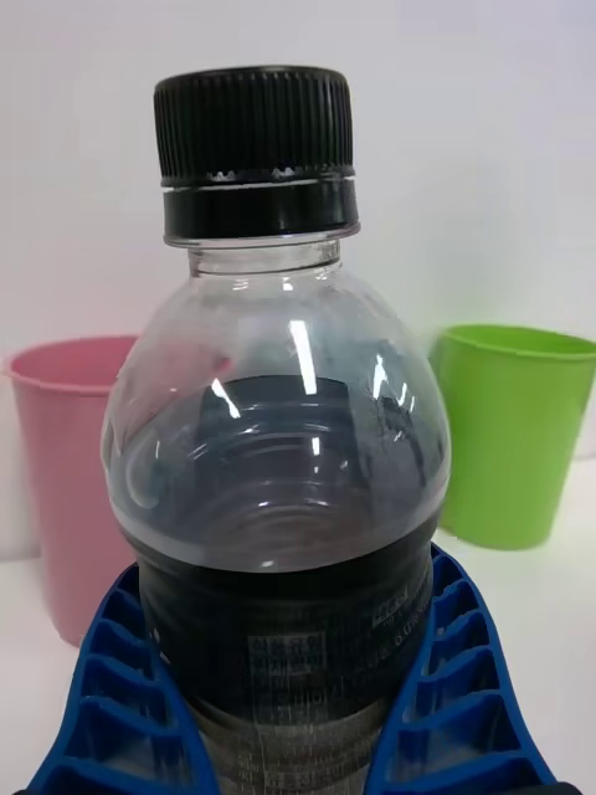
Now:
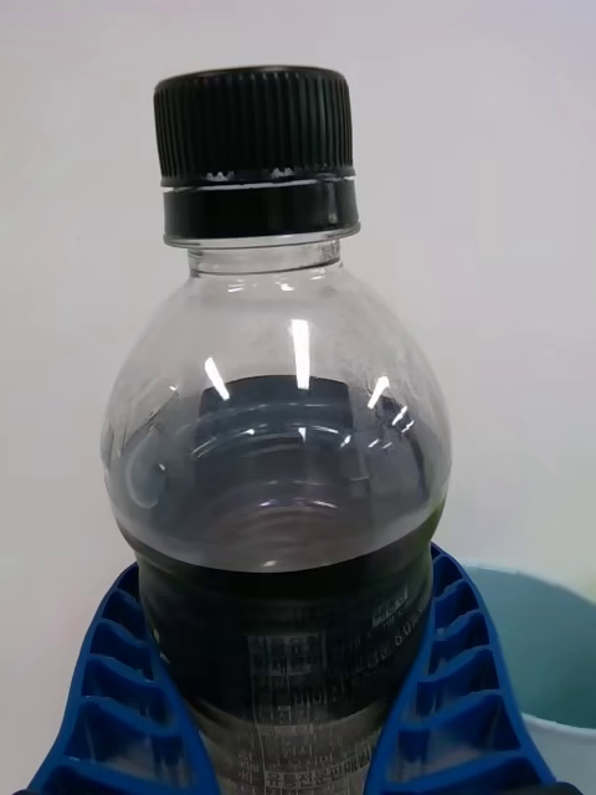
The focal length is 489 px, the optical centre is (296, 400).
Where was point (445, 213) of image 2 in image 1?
[264, 7]
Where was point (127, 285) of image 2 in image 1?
out of view
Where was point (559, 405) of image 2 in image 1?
[370, 187]
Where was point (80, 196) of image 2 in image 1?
out of view
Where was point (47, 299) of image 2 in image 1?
out of view
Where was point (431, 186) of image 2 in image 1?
out of view
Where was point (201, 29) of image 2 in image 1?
out of view
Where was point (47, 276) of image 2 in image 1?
out of view
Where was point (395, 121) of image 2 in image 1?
out of view
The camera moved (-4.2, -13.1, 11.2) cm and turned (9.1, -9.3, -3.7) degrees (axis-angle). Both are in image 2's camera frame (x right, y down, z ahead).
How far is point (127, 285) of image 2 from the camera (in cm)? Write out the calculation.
Match in image 1: out of view, so can't triangulate
Depth ≈ 33.4 cm
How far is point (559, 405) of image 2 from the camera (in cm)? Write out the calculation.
Match in image 1: (370, 187)
Lens distortion: small
Corrected for the turn = (370, 187) rotated by (-9.1, 9.3, 3.7) degrees = (459, 275)
Parallax in y = 275 - 405 = -130 px
Pixels from centre = 275 - 400 = -125 px
Depth = (focal length * move down - pixels from centre * move ahead) / parallax = (489 * (-13.1) - (-125) * 11.2) / (-130) = (-6405.9 - (-1400)) / (-130) = -5005.9 / (-130) = 38.5 cm
